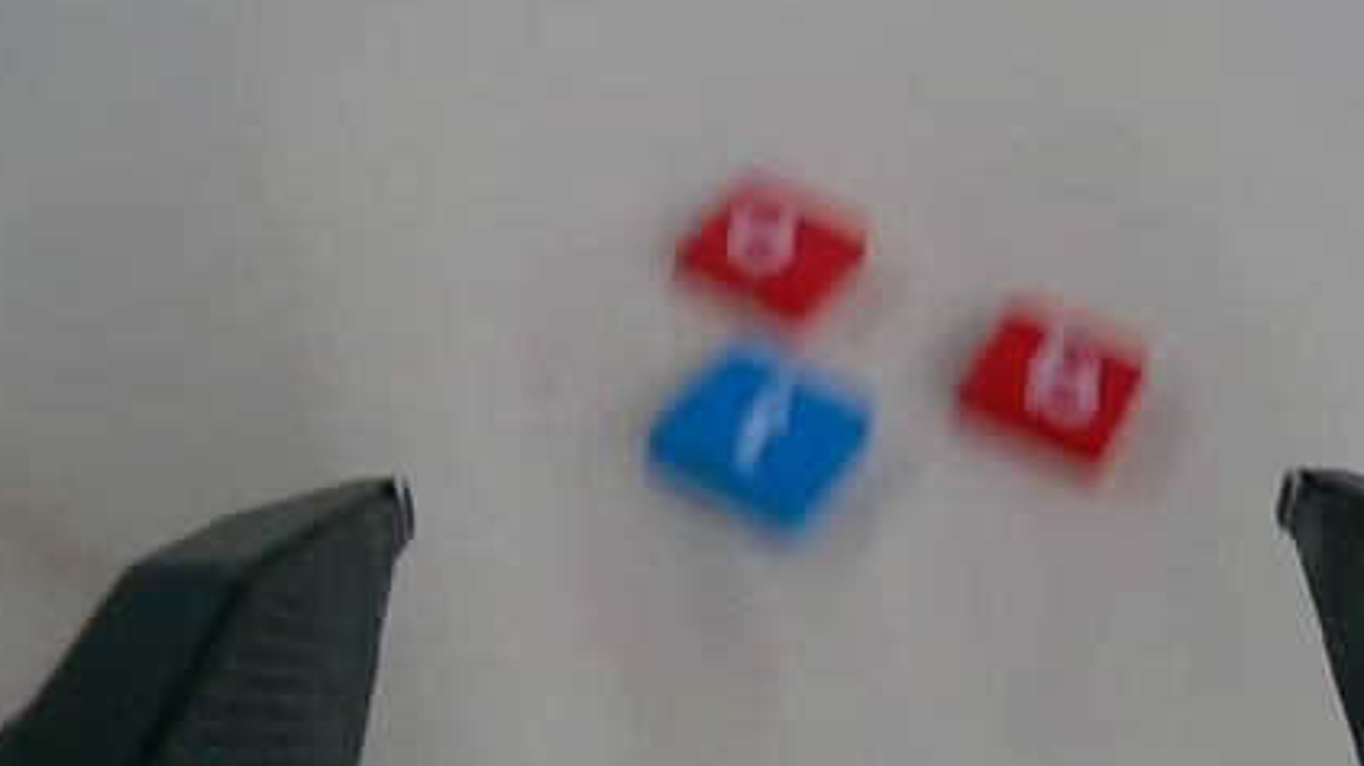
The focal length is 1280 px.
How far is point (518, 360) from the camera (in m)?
0.256
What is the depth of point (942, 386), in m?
0.257
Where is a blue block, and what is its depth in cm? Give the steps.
Position in the image: (764, 437)
Edge pixels: (683, 392), (842, 478)
Size in pixels = sqrt((842 - 683)^2 + (478 - 392)^2) = 181 px
Physical size ≈ 3.6 cm
Depth = focal length * physical size / size in pixels = 1280 * 3.6 / 181 = 25.5 cm
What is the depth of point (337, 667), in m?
0.089
